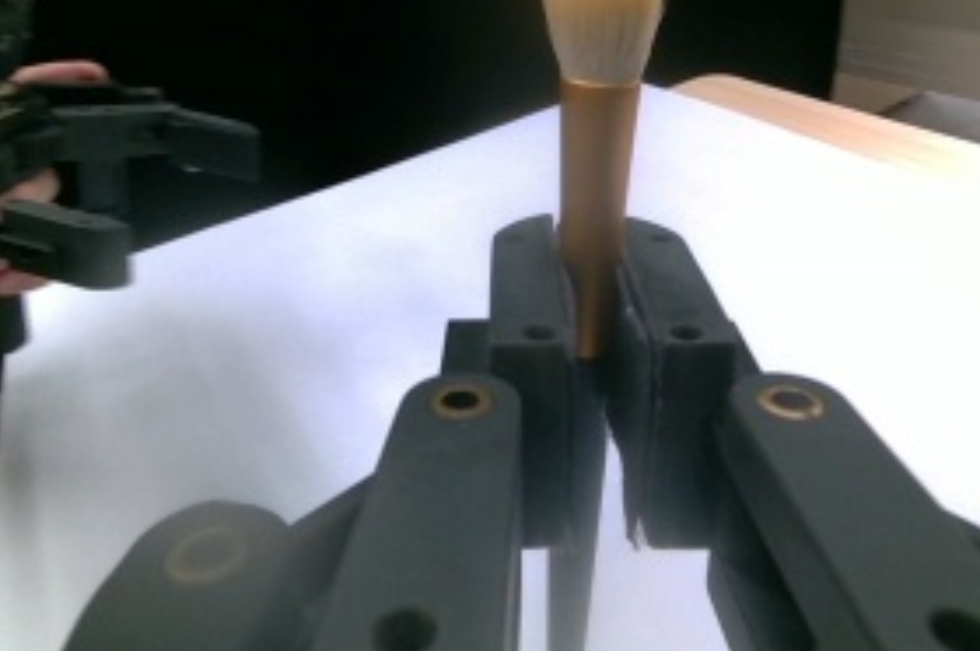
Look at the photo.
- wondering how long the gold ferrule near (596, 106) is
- about 3.2 cm
